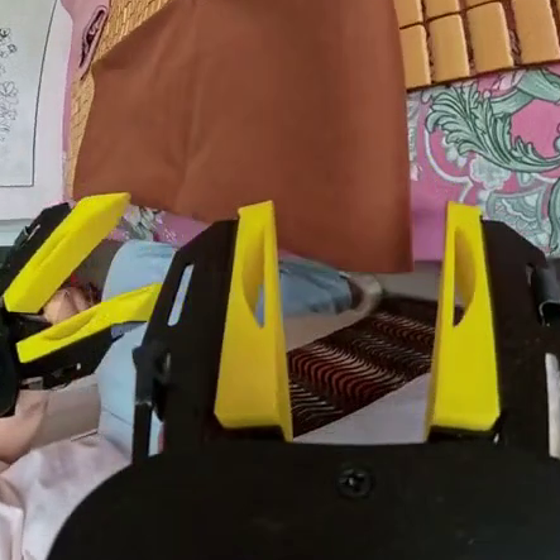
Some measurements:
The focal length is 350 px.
[request] Which one is closer to the lens, pixel (172, 369) or pixel (63, 137), in this image?
[reply] pixel (172, 369)
[request] Is pixel (467, 9) nearer the camera than pixel (520, 309) is?
[reply] nope
[request] Figure out whether pixel (444, 130) or pixel (520, 273) is nearer the camera.
[reply] pixel (520, 273)
[request] distance pixel (520, 309) and pixel (467, 9)
Give it in centimetres. Digits only.
[reply] 19.9
[request] What's the depth of pixel (219, 453) in this frame? Give it in centimetres. Digits only.
[reply] 5.7
